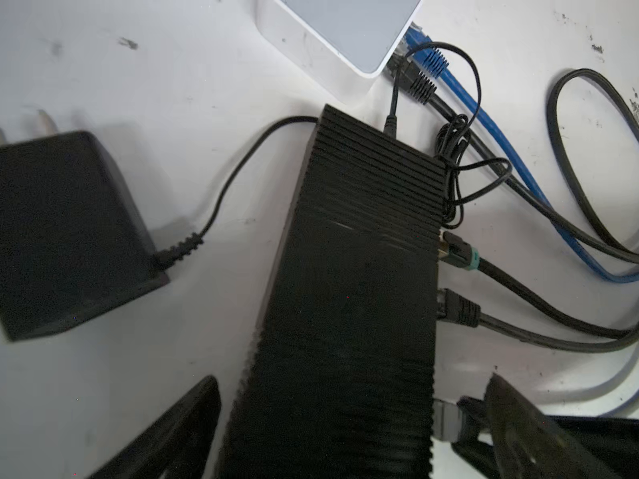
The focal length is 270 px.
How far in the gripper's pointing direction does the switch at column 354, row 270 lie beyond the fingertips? Roughly 2.8 centimeters ahead of the tips.
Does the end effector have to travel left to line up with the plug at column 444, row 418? No
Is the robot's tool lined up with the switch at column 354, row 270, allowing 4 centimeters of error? Yes
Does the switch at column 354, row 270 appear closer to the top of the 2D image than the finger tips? Yes.
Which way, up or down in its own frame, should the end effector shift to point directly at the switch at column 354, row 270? It's up in the gripper's frame.
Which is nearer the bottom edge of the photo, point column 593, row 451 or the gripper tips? Point column 593, row 451 is nearer the bottom of the photo than the gripper tips.
